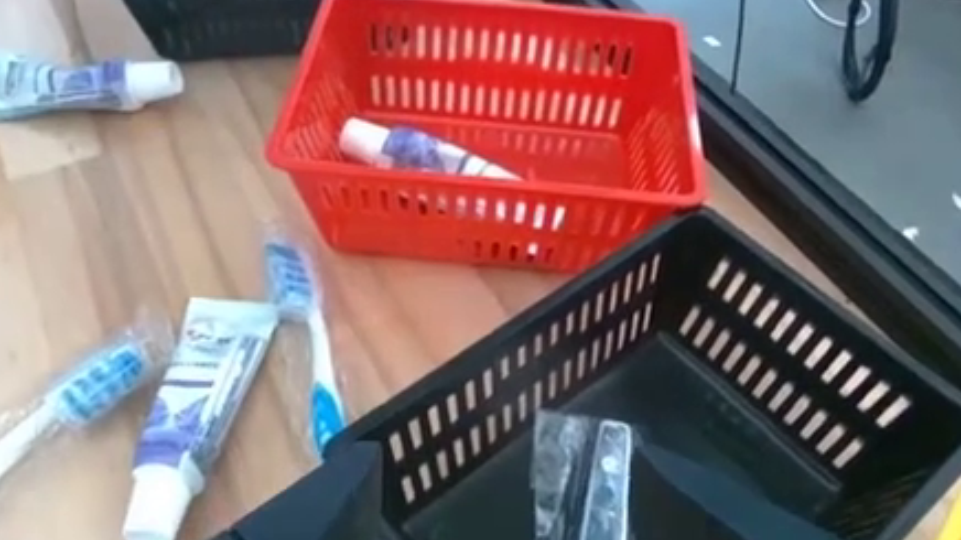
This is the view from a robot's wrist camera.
Sideways move to line up with the black basket at (790, 424), please.
[a] 10.6 centimeters to the left
[b] 10.6 centimeters to the right
=> b
Suppose you drive the end effector forward by 6 centimeters. Would you still come up short of the black basket at (790, 424)?
[a] No
[b] Yes
=> b
